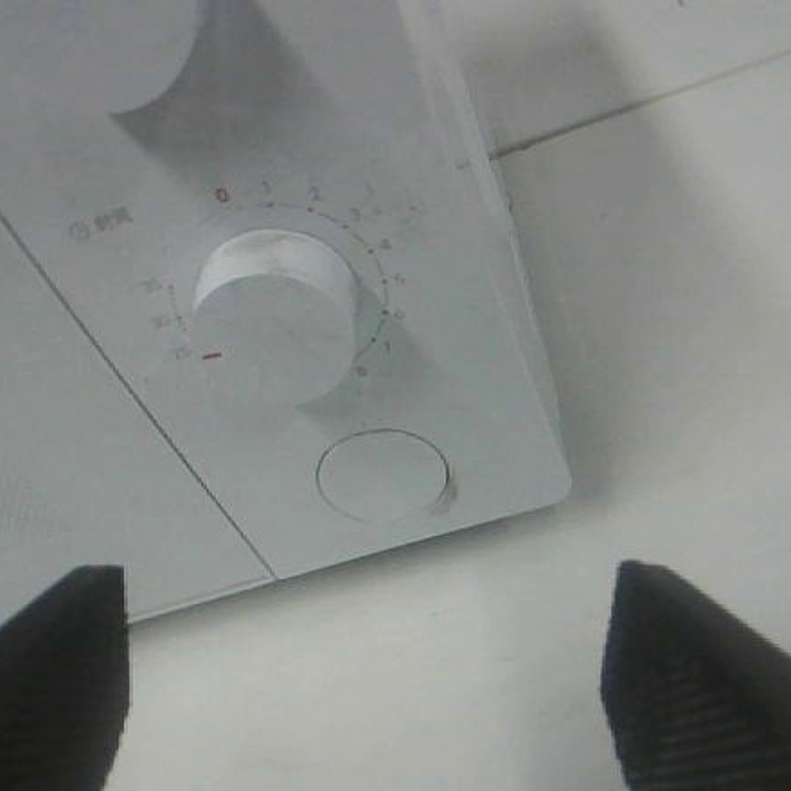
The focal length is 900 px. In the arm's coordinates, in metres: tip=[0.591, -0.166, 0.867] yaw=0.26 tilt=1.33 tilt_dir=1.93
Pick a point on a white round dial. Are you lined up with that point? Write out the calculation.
White round dial: at (274, 319)
Going straight down, the gripper lands: below the image
Gap right in the image ≈ -0.016 m
Gap up in the image ≈ 0.081 m
Image right, in the arm's axes = (cos(yaw), sin(yaw)) = (cos(0.26), sin(0.26)) = (0.966, 0.257)
Image up, in the arm's axes = (-sin(yaw), cos(yaw)) = (-0.257, 0.966)
Move = gap right × image right + gap up × image up = -0.016 × (0.966, 0.257) + 0.081 × (-0.257, 0.966) = (-0.036, 0.074) m
Target = tip + move = (0.591, -0.166) + (-0.036, 0.074) = (0.555, -0.092) m
Length of the move = √((-0.036)² + 0.074²) = 0.082 m
Lined up (within 0.02 m)? 0.082 ≥ 0.02, so no
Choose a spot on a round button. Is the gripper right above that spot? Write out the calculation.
Round button: at (385, 475)
Going straight down, the gripper lands: below the image
Gap right in the image ≈ -0.014 m
Gap up in the image ≈ 0.102 m
Image right, in the arm's axes = (cos(yaw), sin(yaw)) = (cos(0.26), sin(0.26)) = (0.966, 0.257)
Image up, in the arm's axes = (-sin(yaw), cos(yaw)) = (-0.257, 0.966)
Move = gap right × image right + gap up × image up = -0.014 × (0.966, 0.257) + 0.102 × (-0.257, 0.966) = (-0.040, 0.095) m
Target = tip + move = (0.591, -0.166) + (-0.040, 0.095) = (0.551, -0.071) m
Length of the move = √((-0.040)² + 0.095²) = 0.103 m
Lined up (within 0.02 m)? 0.103 ≥ 0.02, so no
